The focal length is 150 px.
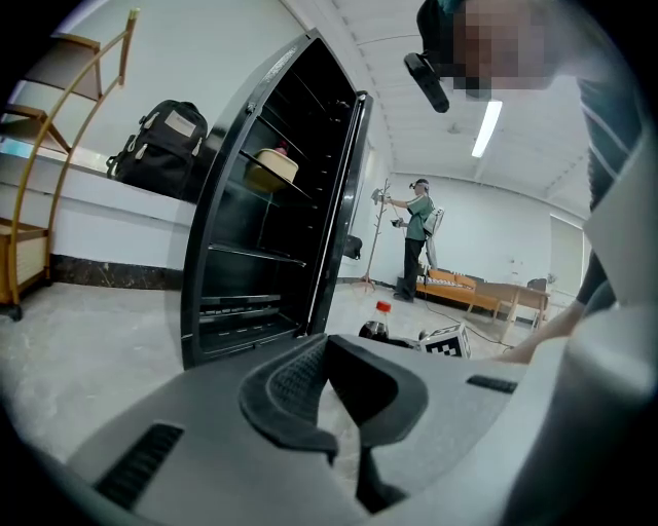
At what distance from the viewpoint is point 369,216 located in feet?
8.663

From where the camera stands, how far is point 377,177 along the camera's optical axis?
2660 millimetres

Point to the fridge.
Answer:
[257, 257]

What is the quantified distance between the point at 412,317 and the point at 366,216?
74.77 inches

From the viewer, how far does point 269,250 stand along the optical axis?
613mm

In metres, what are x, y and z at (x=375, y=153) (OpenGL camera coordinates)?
(0.939, 2.090, -2.617)

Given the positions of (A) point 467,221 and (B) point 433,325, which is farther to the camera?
(A) point 467,221

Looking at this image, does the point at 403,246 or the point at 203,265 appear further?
the point at 403,246

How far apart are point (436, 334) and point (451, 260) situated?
3.502 m

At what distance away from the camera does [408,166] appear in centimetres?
317.8

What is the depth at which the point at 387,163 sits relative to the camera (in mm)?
3072

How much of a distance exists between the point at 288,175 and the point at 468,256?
3747 millimetres

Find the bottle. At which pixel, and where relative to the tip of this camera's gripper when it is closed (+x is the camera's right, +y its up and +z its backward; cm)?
(375,327), offset (8.6, -7.9, -17.2)

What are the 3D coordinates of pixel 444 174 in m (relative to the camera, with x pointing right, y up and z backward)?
(2.678, 1.972, -2.785)

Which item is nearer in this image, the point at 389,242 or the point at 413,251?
the point at 413,251

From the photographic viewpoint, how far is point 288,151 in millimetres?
626

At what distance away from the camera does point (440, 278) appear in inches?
98.94

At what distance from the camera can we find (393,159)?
3.180 m

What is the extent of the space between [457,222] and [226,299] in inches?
155.34
